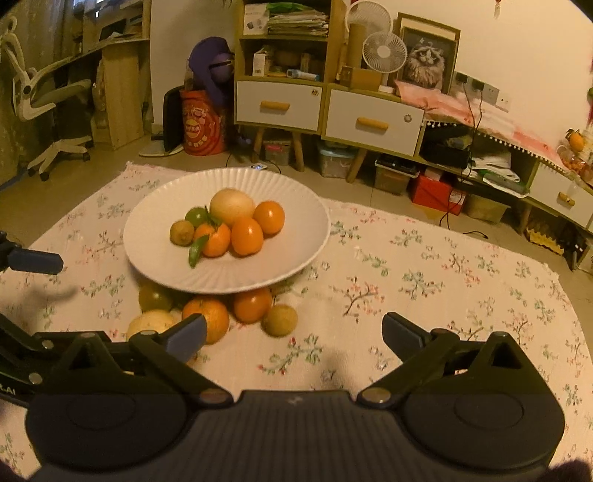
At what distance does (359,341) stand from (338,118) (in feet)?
3.191

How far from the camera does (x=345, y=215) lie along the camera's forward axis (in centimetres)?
35.4

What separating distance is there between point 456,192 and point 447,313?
965 millimetres

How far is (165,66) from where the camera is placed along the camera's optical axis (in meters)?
1.265

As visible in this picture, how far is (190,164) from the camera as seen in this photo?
4.020 ft

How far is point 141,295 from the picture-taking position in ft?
0.699

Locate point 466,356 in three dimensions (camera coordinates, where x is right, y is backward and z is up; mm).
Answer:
(56, -72, -34)

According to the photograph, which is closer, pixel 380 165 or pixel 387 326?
pixel 387 326

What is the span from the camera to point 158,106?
1.459 meters

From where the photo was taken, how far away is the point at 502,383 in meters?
0.047

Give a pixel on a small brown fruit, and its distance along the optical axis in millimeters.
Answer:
(280, 320), 209 millimeters

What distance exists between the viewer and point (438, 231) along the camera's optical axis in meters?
0.353

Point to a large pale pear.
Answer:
(149, 324)

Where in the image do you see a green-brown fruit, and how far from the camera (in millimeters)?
(153,296), 212 millimeters

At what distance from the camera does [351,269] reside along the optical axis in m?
0.281

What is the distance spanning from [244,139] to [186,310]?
3.783 feet

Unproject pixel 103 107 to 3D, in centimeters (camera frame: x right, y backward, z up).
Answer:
(-117.7, -122.0, 88.8)

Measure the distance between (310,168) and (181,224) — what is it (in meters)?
1.045

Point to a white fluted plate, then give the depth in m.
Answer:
[148,241], 0.250 m

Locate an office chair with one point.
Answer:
[48,99]

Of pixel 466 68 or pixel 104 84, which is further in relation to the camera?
pixel 104 84

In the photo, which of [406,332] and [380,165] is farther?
[380,165]
